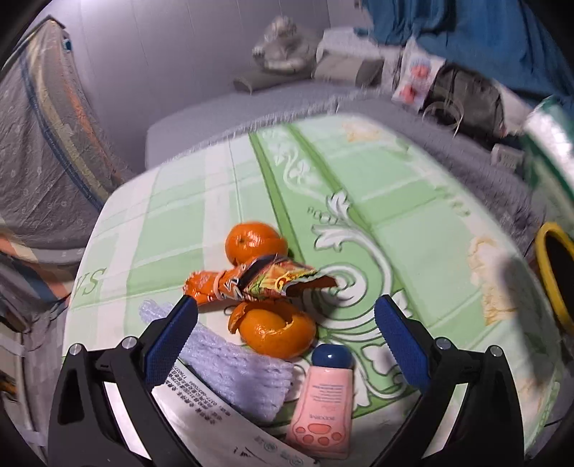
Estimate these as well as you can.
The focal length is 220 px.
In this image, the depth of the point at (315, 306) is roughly 20.0cm.
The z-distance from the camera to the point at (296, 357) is 17.0cm.
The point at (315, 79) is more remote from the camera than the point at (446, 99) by 74.6cm.
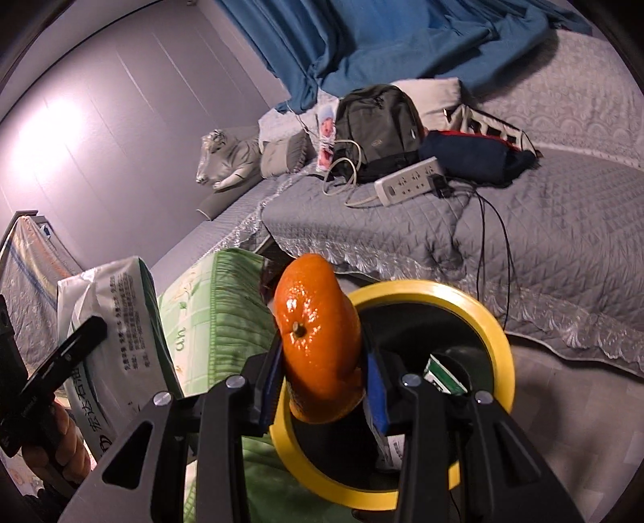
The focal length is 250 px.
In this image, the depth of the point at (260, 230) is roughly 126.2cm.
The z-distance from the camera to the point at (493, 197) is 46.5cm.
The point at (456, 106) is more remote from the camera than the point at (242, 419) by 56.8cm.
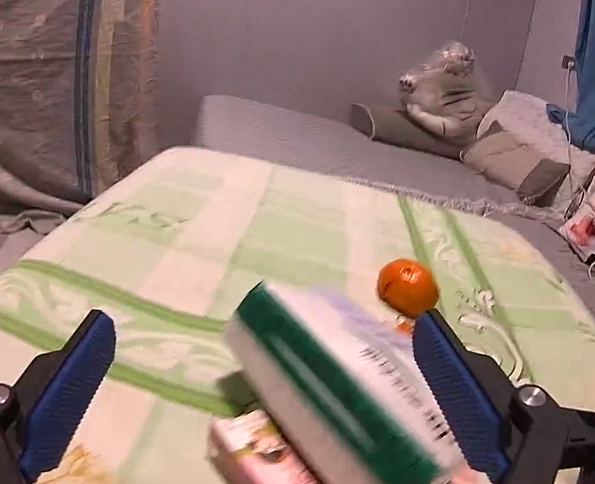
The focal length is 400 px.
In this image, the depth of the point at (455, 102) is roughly 191.9cm.
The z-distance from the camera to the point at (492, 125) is 194.4cm.
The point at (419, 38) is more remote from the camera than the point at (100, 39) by 82.3cm.
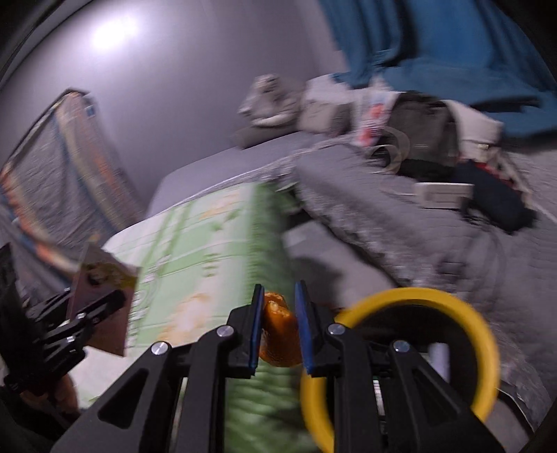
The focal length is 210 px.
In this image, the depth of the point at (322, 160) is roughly 103.4cm.
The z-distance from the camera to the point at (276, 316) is 9.9cm.
